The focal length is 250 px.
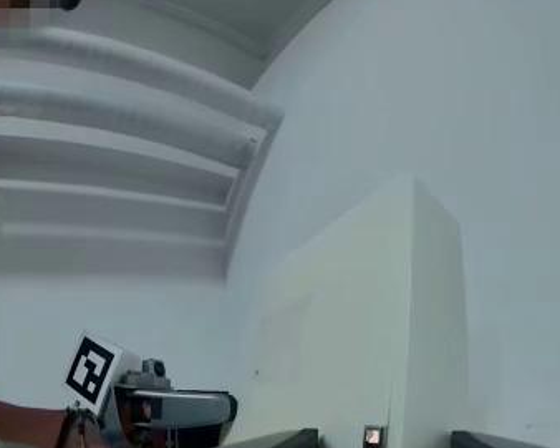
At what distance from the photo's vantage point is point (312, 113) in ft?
2.567

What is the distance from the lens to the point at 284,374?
12.5cm

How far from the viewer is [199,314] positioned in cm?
102.8

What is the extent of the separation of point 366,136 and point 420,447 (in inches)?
23.01

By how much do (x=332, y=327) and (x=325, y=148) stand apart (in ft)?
2.039

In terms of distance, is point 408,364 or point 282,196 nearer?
point 408,364

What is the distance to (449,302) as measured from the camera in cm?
8.7

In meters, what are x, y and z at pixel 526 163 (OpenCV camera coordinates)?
(0.325, -0.116, 0.251)

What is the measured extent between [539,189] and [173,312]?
1152mm

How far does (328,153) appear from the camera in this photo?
2.155ft

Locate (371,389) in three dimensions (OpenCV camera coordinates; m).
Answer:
(0.031, 0.061, 0.076)

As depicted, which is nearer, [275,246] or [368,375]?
[368,375]

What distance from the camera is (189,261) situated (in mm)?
1111

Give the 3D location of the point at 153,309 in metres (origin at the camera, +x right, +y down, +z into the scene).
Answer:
(-0.504, 0.293, 0.965)

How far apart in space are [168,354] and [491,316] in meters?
1.054

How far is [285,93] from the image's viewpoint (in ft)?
3.261

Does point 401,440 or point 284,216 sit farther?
point 284,216

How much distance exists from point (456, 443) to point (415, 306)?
0.190 ft

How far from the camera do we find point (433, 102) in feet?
1.380

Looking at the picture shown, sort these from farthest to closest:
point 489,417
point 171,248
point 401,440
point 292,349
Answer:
point 171,248 > point 489,417 > point 292,349 > point 401,440

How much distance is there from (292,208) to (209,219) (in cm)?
60.6

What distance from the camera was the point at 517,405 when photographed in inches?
6.44

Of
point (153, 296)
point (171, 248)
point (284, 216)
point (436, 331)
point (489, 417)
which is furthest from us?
point (171, 248)
